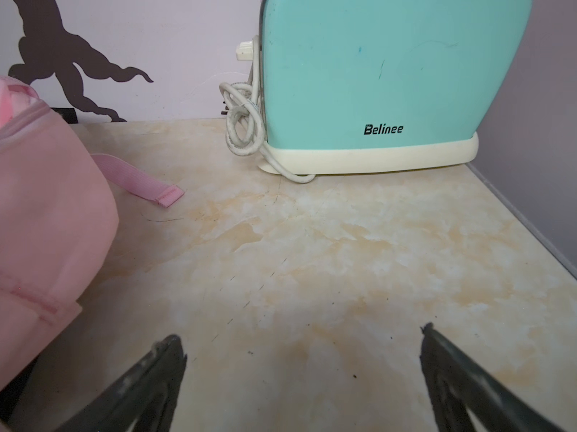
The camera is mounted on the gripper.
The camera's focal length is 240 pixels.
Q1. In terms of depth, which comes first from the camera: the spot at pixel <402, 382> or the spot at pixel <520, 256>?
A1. The spot at pixel <402, 382> is nearer.

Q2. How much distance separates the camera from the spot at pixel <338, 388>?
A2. 153 millimeters, roughly.

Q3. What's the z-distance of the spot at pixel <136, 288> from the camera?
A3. Depth: 204 millimeters.

